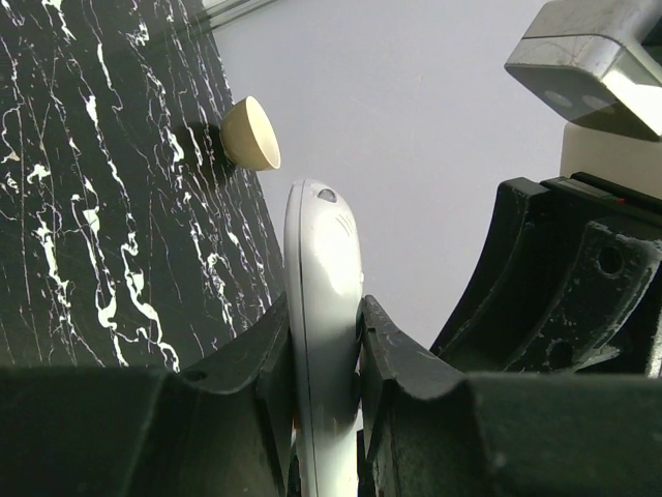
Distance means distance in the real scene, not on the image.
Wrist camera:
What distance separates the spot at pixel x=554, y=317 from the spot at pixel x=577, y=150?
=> Estimated: 3 inches.
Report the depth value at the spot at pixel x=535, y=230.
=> 6 inches, roughly.
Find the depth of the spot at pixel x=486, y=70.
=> Maybe 28 inches.
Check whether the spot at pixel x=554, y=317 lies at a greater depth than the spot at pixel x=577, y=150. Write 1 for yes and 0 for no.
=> 0
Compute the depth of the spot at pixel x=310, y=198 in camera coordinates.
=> 4 inches or so.
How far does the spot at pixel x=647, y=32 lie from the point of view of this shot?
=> I'd estimate 4 inches.
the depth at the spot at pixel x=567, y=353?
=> About 5 inches.
